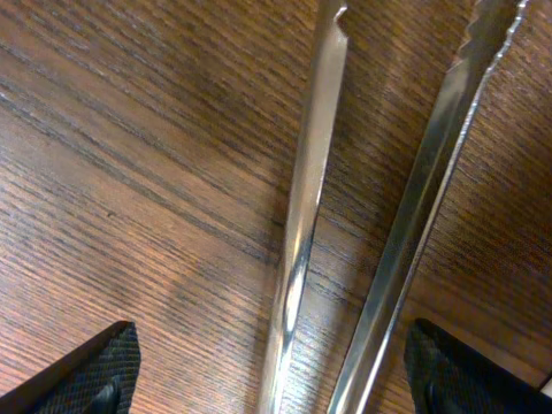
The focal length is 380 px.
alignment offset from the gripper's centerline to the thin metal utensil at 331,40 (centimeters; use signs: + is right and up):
[1.5, 6.9]
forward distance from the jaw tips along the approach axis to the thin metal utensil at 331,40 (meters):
0.028
